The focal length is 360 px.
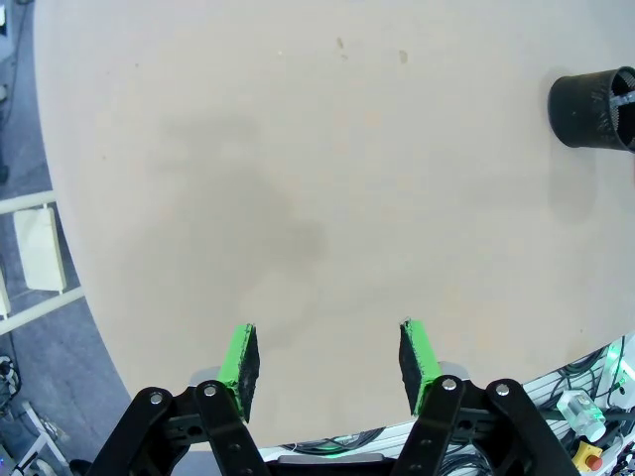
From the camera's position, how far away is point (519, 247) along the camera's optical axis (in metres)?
0.34

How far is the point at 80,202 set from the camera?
1.016ft

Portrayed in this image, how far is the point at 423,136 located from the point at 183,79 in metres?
0.23

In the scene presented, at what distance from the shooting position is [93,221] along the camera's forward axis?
0.32 meters

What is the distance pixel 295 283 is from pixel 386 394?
175 mm

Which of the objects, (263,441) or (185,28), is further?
(263,441)

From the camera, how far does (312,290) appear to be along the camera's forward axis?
1.131ft

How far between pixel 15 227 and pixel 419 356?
1.61 meters

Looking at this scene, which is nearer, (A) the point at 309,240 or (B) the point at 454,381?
(B) the point at 454,381

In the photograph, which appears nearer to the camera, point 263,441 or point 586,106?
point 586,106

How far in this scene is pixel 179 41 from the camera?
0.903 feet

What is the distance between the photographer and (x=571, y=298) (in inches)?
14.49

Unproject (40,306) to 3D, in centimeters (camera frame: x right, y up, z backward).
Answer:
(-101.7, -23.4, -103.0)

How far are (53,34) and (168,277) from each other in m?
0.30

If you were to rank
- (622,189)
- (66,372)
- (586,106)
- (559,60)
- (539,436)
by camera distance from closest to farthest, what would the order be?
1. (539,436)
2. (586,106)
3. (559,60)
4. (622,189)
5. (66,372)

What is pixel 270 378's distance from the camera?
371 mm

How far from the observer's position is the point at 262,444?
400 millimetres

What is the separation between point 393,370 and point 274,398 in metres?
0.14

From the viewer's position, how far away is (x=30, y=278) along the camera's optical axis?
46.00 inches

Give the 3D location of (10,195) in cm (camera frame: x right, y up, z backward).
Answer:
(-138.4, 21.4, -118.8)

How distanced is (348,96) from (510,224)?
209mm

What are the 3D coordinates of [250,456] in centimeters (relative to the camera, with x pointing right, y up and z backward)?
(-1.6, -5.2, -7.6)

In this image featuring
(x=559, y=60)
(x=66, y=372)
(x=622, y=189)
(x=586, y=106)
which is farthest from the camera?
(x=66, y=372)
